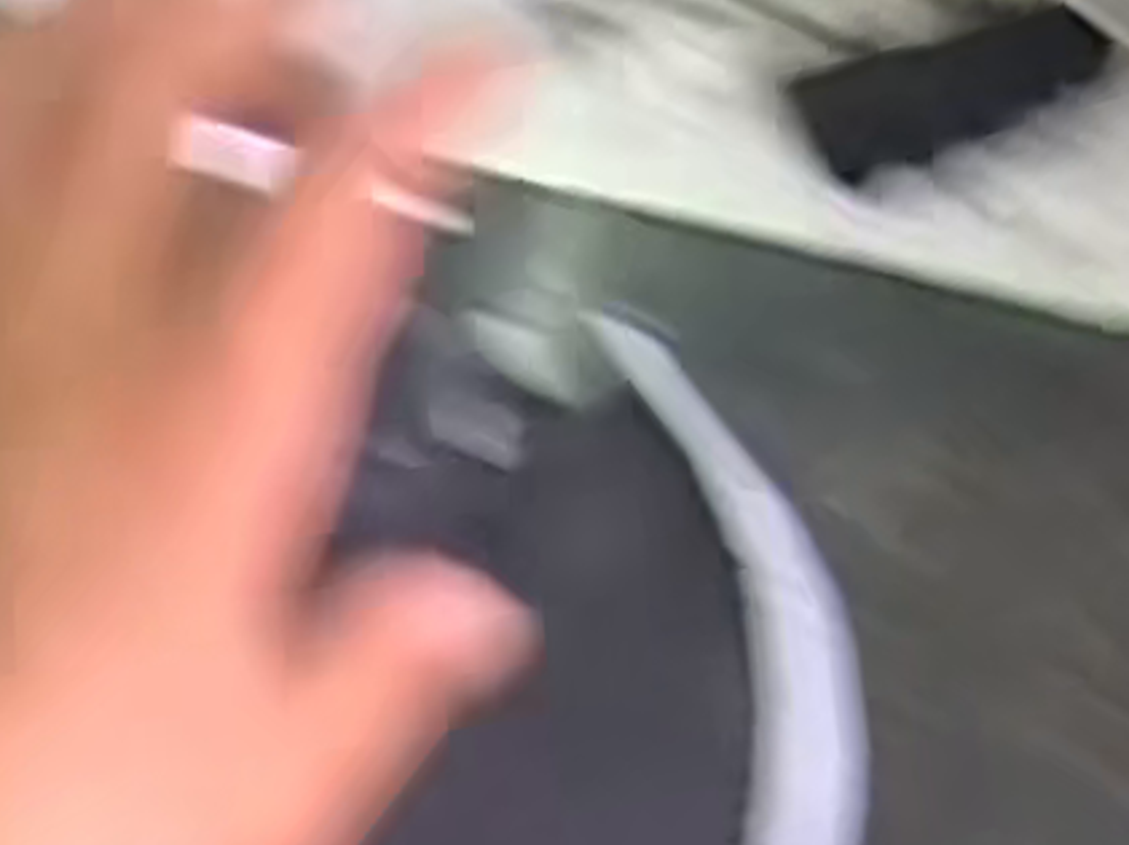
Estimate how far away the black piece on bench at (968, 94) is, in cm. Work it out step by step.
Edge pixels: (807, 138), (1114, 41)
True size ≈ 9.4 cm
Size in pixels = √((1114 − 807)² + (138 − 41)²) = 322 px
Focal length ≈ 2040 px
Depth = focal length × true size ÷ size in pixels = 2040 × 9.4 ÷ 322 = 59.6 cm
